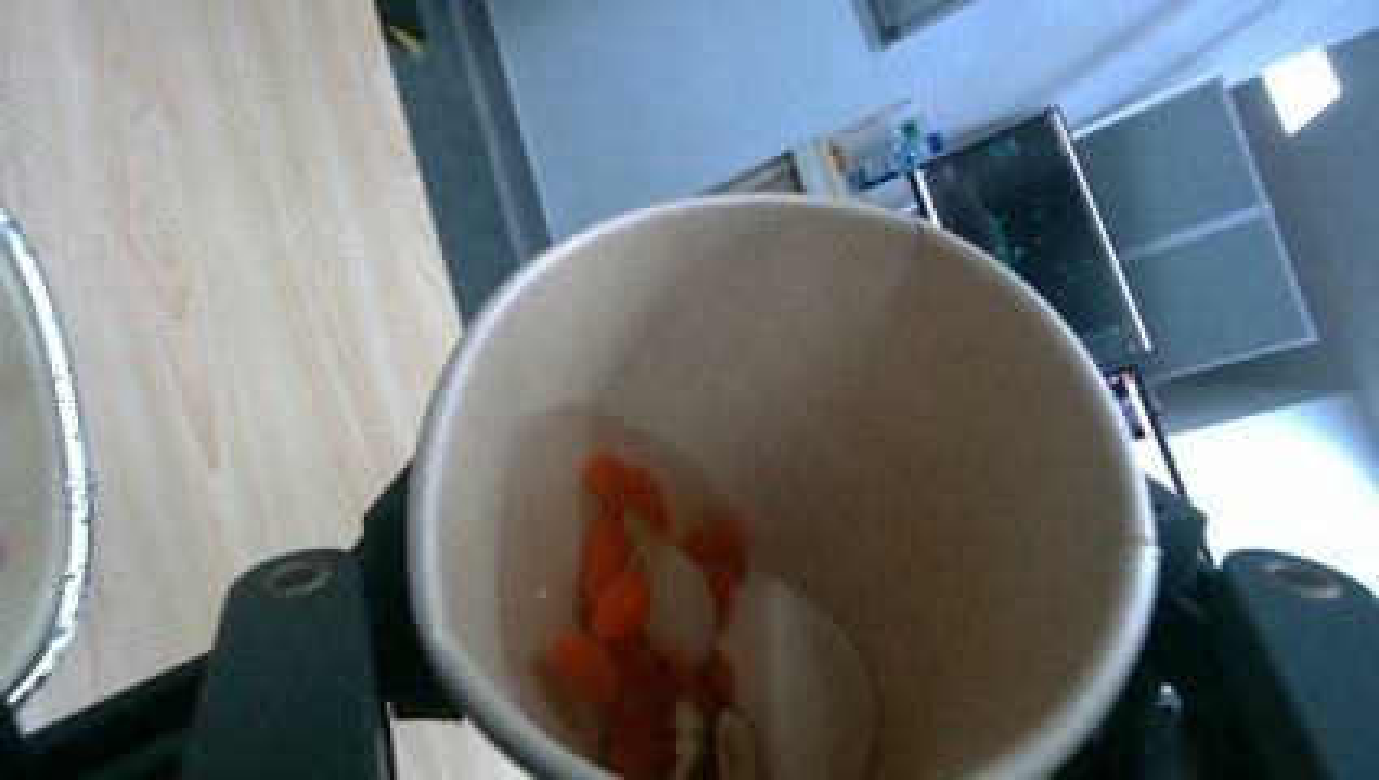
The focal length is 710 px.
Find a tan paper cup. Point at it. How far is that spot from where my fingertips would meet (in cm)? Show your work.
Where the fingertips would meet: pixel (743, 431), depth ≈ 11.2 cm
Tan paper cup: pixel (769, 342), depth ≈ 11.2 cm
Ahead = object depth - fingertip depth = 11.2 - 11.2 = 0.0 cm
Right of the fingertips ≈ 0.4 cm
Down from the fingertips ≈ -1.4 cm
Total distance = sqrt(ahead^2 + right^2 + down^2) = sqrt(0.0^2 + 0.4^2 + (-1.4)^2) = 1.5 cm
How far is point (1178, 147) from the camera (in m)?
1.72
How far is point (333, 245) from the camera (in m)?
0.41
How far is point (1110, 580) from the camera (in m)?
0.07
